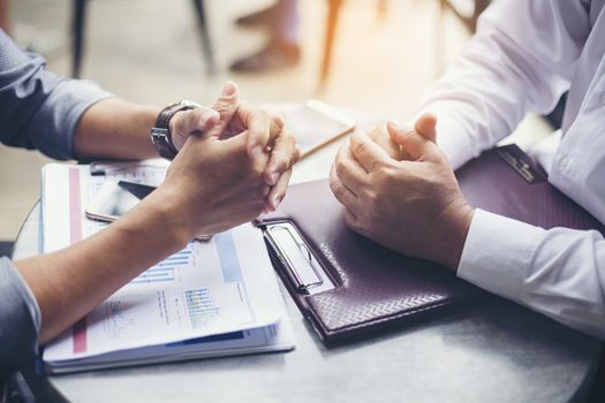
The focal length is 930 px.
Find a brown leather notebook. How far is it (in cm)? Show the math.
Pixel: (391, 276)
Edges: (287, 283), (571, 200)
Apparent span = √((571 - 287)² + (283 - 200)²) = 296 px
Physical span ≈ 28.7 cm
Distance from the camera = focal length · physical span / apparent span = 930 · 28.7 / 296 = 90.2 cm
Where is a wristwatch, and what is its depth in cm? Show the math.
Pixel: (165, 128)
Edges: (158, 153), (180, 101)
Apparent span = √((180 - 158)² + (153 - 101)²) = 56 px
Physical span ≈ 6.0 cm
Distance from the camera = focal length · physical span / apparent span = 930 · 6.0 / 56 = 99.6 cm
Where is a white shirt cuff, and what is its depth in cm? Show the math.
Pixel: (498, 253)
Edges: (493, 293), (503, 217)
Apparent span = √((503 - 493)² + (293 - 217)²) = 77 px
Physical span ≈ 7.2 cm
Distance from the camera = focal length · physical span / apparent span = 930 · 7.2 / 77 = 87.0 cm
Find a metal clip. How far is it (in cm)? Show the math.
Pixel: (297, 258)
Edges: (272, 225), (320, 290)
Apparent span = √((320 - 272)² + (290 - 225)²) = 81 px
Physical span ≈ 7.9 cm
Distance from the camera = focal length · physical span / apparent span = 930 · 7.9 / 81 = 90.7 cm
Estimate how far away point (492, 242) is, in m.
0.884
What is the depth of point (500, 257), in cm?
87.4
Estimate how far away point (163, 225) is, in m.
0.844
